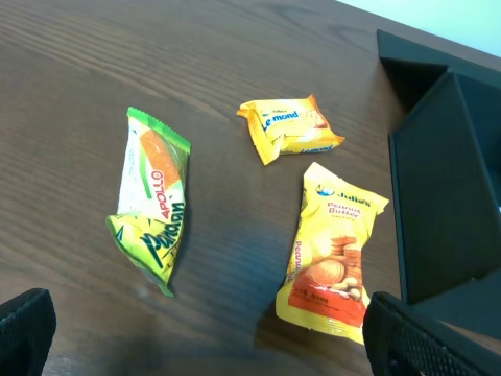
Sharing only one half of the picture, left or right, which half would mostly show the green packet at (145, 225)?
=> left
Rotate the picture so its right edge becomes the top. Is the green packet at (145, 225) now below or above the yellow packet at (321, 296)?
=> below
Discarding the one that sits lower in the picture, which of the yellow packet at (321, 296) or the green packet at (145, 225) is kept?
=> the green packet
Which is safer from a crop that removes the top part of the photo, the yellow packet at (321, 296) or the green packet at (145, 225)?
=> the yellow packet
